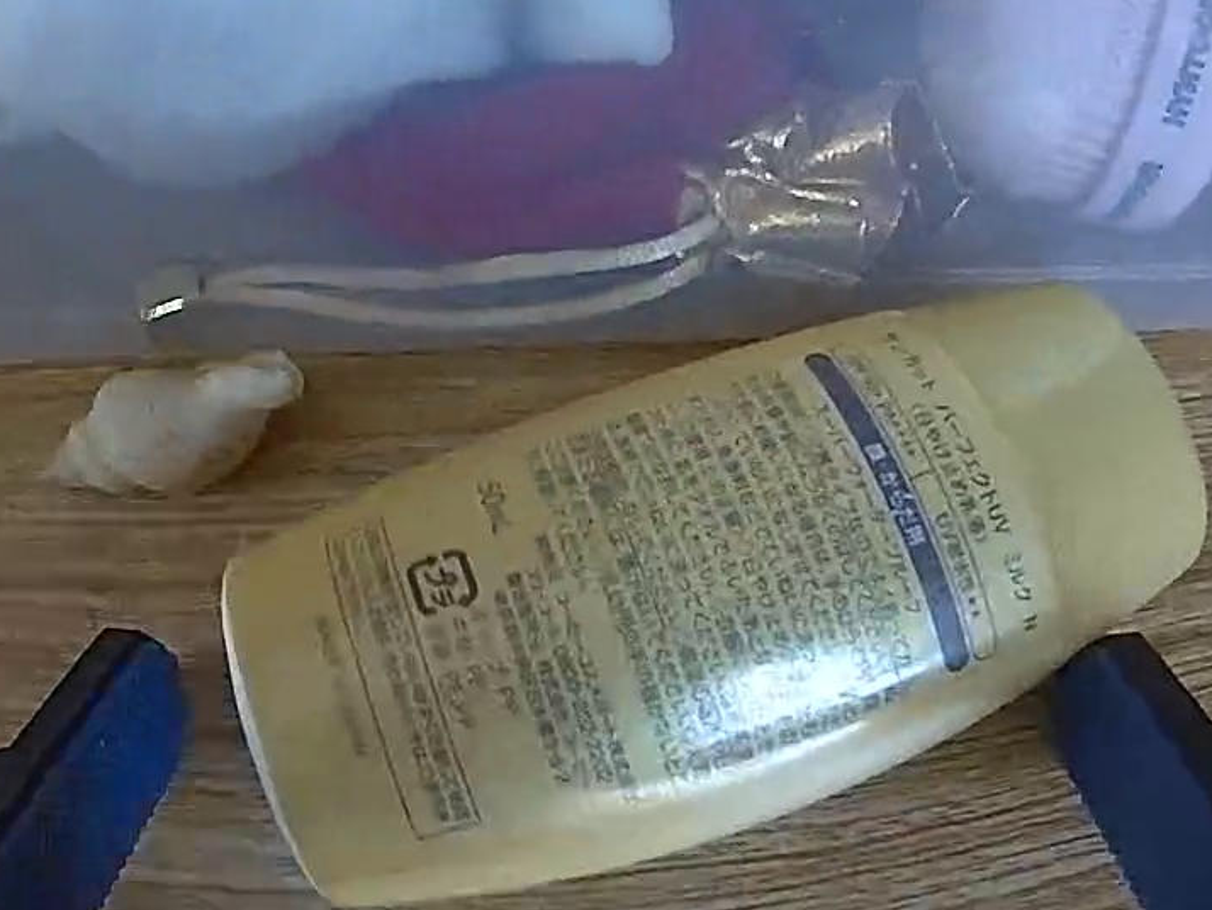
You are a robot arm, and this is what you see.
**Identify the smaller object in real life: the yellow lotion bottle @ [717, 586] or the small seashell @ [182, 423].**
small seashell

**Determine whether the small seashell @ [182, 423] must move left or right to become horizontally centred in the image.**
right

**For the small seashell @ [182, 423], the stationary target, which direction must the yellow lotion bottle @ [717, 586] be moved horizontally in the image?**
left

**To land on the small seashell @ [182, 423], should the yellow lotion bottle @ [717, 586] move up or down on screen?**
up

